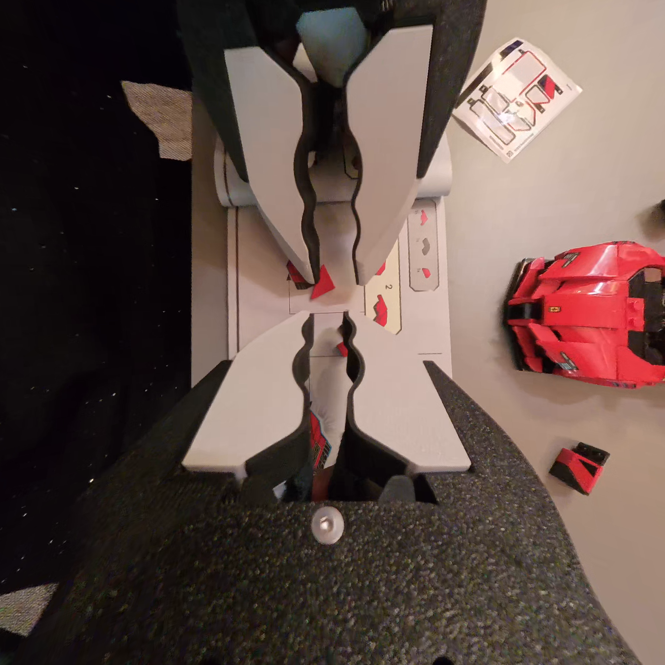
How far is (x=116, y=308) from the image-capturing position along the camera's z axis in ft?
0.514

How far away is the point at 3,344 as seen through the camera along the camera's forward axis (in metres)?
0.119

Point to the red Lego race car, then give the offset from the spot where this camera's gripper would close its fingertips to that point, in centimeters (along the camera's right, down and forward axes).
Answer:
[590, 316], offset (12.6, 0.1, -1.0)

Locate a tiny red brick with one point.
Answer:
(342, 349)

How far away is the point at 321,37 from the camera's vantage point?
10.5cm

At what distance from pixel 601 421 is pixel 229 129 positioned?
23.3 centimetres

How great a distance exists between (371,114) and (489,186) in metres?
0.107

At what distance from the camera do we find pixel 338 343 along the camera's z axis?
161 mm

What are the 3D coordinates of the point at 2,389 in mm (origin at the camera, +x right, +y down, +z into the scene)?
(-143, 24, 120)

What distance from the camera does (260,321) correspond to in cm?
16.3

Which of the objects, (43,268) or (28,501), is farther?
(28,501)

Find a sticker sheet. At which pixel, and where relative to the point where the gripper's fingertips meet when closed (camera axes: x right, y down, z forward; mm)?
(518, 99), offset (114, -133, 25)

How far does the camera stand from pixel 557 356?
0.138 metres

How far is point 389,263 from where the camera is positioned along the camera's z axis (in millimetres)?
164

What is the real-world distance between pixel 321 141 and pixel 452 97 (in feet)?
0.299

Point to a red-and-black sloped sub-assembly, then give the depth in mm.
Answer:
(579,469), 142 mm

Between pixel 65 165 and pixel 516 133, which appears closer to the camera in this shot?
pixel 65 165

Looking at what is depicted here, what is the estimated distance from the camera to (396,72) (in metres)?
0.090

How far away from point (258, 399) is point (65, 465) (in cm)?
15.3

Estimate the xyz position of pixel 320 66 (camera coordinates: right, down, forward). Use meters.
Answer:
(-0.005, -0.111, 0.116)

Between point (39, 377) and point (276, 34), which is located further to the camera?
point (39, 377)
